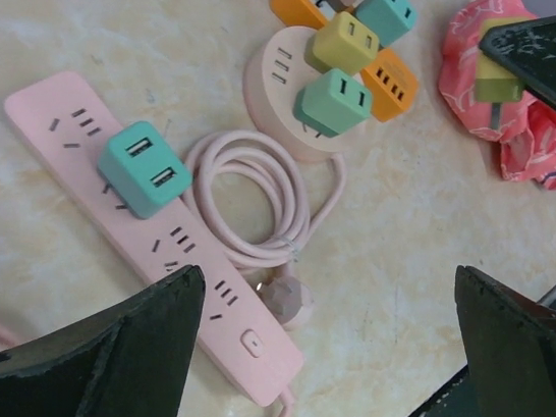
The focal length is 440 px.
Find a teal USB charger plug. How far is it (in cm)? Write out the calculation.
Location: (142, 168)
Edges: (115, 135), (169, 202)
Span in the image = √((169 - 115)² + (202 - 135)²) = 86 px
Physical span ≈ 4.0 cm
Depth = focal length · physical span / span in the image = 440 · 4.0 / 86 = 20.5 cm
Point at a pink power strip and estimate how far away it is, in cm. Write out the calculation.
Location: (58, 112)
Edges: (127, 260), (187, 210)
Span in the image = √((187 - 127)² + (260 - 210)²) = 78 px
Physical span ≈ 4.4 cm
Depth = focal length · physical span / span in the image = 440 · 4.4 / 78 = 24.8 cm
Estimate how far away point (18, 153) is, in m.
0.246
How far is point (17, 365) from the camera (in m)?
0.069
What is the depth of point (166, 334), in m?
0.115
